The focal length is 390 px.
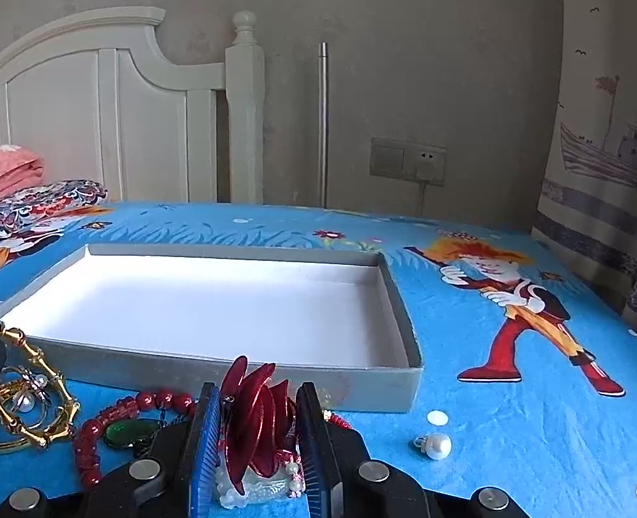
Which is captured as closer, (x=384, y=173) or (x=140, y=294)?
(x=140, y=294)

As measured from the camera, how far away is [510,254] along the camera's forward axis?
50.6 centimetres

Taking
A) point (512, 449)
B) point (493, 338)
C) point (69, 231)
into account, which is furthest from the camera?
point (69, 231)

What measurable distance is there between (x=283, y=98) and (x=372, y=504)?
3.136ft

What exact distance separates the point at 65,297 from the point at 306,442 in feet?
0.994

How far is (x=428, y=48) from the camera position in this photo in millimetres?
785

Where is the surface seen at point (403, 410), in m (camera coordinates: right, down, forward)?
(0.051, 0.084, 0.210)

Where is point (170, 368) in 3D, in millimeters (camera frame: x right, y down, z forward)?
(-80, 59, 198)

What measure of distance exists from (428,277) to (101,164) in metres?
1.056

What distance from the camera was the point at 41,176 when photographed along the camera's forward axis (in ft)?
3.659

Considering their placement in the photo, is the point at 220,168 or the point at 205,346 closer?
the point at 205,346

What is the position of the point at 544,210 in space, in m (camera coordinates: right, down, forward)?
(0.405, -0.095, 0.620)

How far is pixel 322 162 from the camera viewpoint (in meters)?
0.854

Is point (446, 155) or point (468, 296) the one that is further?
point (446, 155)

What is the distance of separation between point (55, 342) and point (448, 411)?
0.241m

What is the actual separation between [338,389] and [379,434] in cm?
3.4

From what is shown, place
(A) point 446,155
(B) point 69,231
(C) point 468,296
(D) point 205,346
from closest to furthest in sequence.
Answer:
(D) point 205,346
(C) point 468,296
(B) point 69,231
(A) point 446,155

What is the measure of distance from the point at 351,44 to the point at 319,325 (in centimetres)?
77.2

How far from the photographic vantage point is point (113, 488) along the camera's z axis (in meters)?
0.060

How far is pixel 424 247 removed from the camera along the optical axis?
1.606 feet

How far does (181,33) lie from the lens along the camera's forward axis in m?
0.912

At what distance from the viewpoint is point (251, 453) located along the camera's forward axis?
0.106 metres

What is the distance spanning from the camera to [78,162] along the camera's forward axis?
42.44 inches
